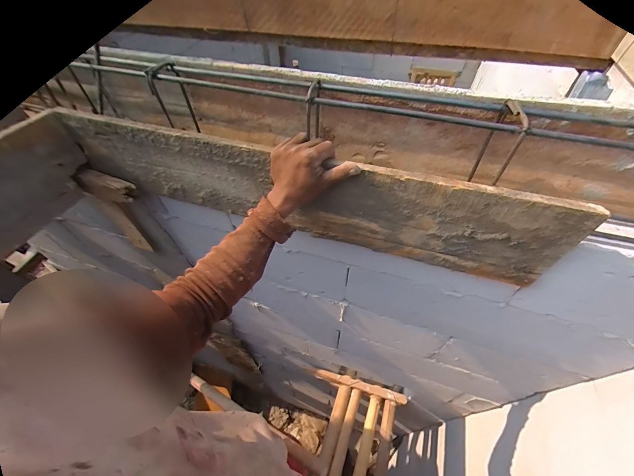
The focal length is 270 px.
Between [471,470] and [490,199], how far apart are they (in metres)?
1.211

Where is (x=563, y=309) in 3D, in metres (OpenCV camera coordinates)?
(0.451, 0.130, 0.503)

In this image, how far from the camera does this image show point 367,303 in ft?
2.389

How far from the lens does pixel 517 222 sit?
376 millimetres

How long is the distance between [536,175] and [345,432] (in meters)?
1.289

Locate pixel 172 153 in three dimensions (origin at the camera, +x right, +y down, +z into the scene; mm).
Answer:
(-260, -152, 496)

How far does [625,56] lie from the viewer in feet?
2.609

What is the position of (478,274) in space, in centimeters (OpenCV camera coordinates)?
(28.2, 6.4, 48.1)

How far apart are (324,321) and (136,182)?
65.0 cm

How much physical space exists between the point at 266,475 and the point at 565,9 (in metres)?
1.351

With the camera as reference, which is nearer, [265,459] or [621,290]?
[265,459]

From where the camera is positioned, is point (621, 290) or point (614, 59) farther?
point (614, 59)

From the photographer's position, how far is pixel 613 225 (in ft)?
1.336

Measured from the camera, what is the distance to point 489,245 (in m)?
0.419

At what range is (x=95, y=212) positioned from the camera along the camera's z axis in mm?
836

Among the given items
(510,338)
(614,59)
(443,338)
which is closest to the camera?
(510,338)

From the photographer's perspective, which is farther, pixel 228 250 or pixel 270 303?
pixel 270 303

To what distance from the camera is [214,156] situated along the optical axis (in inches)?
18.35

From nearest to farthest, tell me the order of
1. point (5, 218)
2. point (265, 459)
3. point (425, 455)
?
point (265, 459)
point (5, 218)
point (425, 455)

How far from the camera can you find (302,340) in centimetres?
112.0

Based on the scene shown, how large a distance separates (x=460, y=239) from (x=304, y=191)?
253mm

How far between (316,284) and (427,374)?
567mm

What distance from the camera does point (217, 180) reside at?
0.511m
